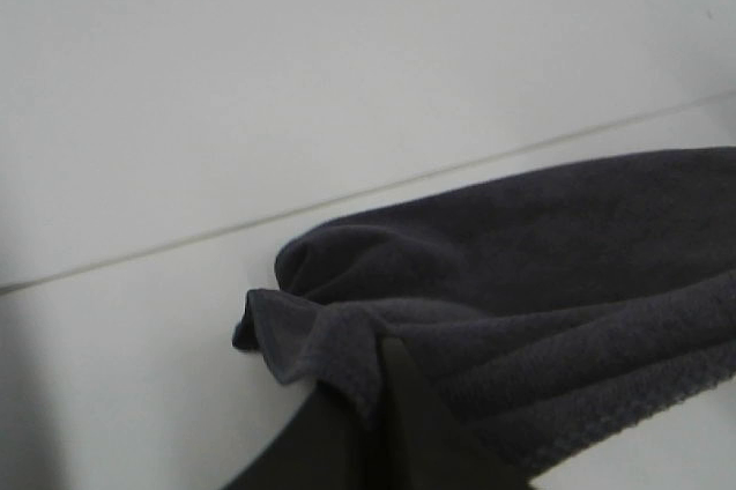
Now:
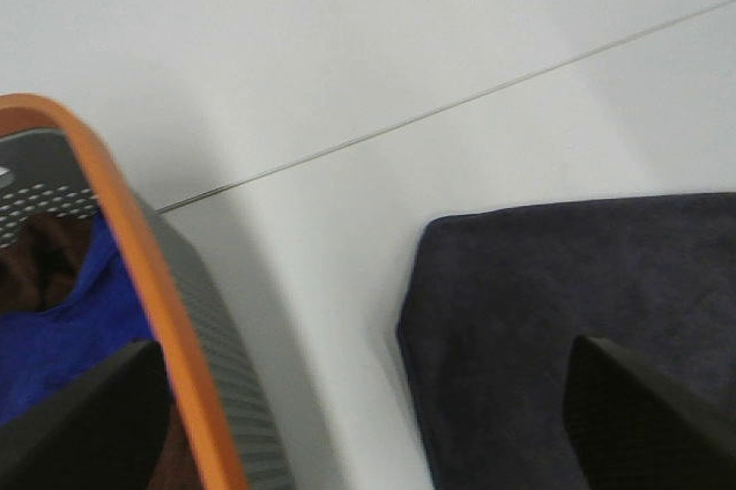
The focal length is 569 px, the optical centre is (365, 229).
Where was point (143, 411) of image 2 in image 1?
on the gripper
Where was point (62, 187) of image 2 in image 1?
out of view
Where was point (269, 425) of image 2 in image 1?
out of view
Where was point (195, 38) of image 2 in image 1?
[22, 105]
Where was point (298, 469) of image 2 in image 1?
out of view
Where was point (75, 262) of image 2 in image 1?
out of view
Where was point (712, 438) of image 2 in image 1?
on the gripper
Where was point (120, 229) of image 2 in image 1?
out of view
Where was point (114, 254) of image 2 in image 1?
out of view
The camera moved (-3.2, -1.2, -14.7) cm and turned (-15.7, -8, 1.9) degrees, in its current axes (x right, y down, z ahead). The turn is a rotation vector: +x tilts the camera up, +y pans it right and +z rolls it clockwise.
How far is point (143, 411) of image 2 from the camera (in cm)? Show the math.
Match in image 1: it moves with the camera, so can't triangulate
Depth ≈ 10.7 cm
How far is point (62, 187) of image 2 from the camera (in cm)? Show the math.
Match in image 1: out of view, so can't triangulate
Depth ≈ 38.7 cm
